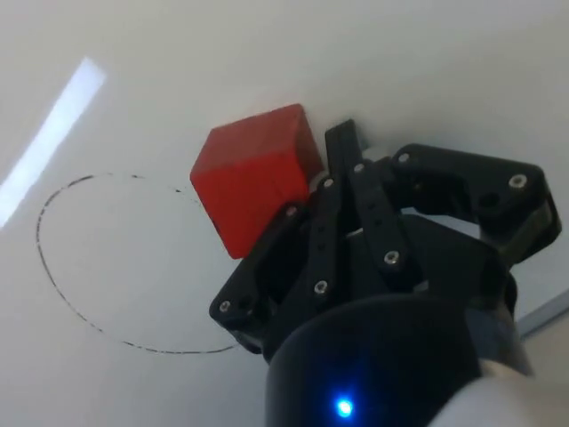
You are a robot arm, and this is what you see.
> Straight-line distance, the cube at pixel column 253, row 174 to the circle at pixel column 62, row 286?
Estimated: 190 millimetres.
> Pixel column 441, row 84 is how far from the camera?
I'd estimate 249 millimetres.
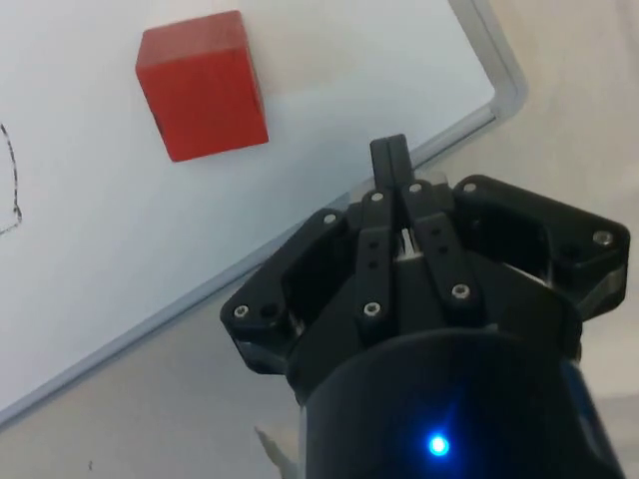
> Straight-line distance, pixel column 216, row 169 to the whiteboard at pixel column 91, row 270?
Estimated: 113 millimetres.
> Pixel column 546, row 175 is how far from the camera?
I'd estimate 394 millimetres.
